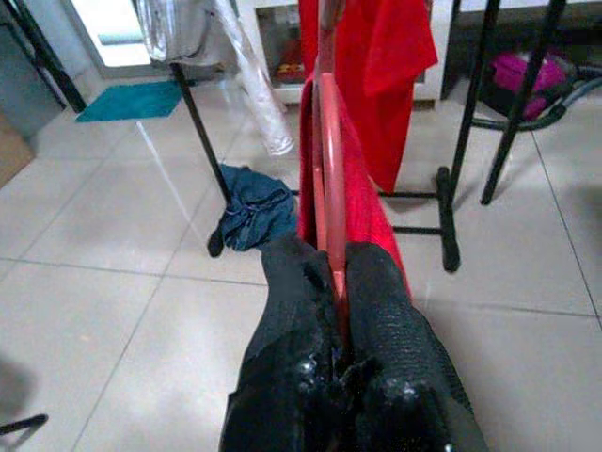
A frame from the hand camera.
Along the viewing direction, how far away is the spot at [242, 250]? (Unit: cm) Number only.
113
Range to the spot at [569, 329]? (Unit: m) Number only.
0.85
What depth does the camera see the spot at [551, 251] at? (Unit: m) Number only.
0.97
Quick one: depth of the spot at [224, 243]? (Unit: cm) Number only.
115
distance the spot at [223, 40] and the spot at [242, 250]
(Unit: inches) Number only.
23
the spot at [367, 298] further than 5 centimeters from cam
yes
